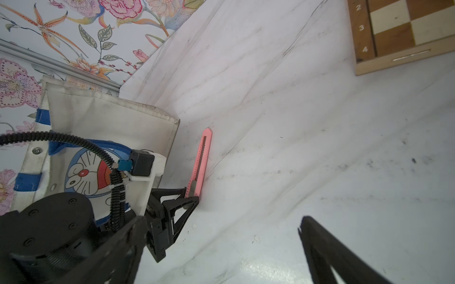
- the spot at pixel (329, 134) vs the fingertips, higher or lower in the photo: higher
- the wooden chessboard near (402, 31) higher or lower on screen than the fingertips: higher
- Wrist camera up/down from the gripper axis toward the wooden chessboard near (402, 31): up
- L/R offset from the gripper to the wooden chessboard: right by 0.175 m
